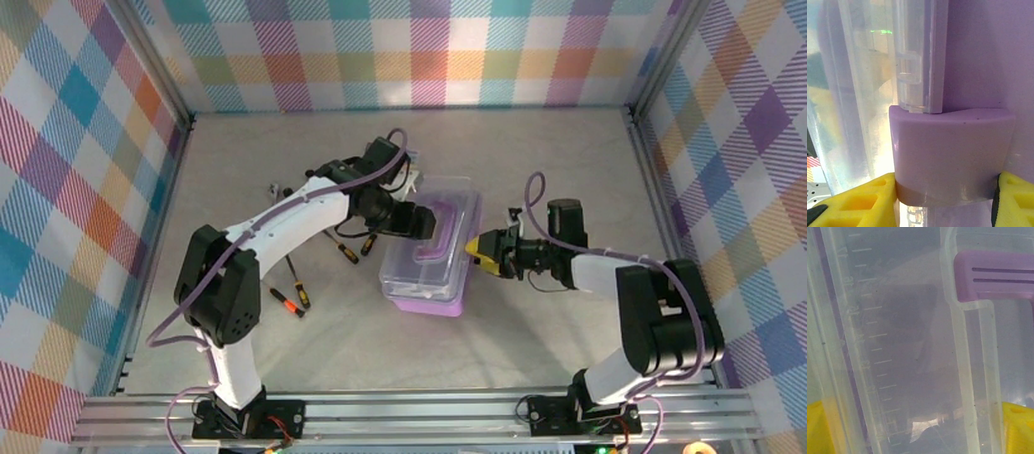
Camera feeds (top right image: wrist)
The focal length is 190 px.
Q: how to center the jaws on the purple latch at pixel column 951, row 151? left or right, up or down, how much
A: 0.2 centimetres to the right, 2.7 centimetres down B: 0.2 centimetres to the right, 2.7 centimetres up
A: B
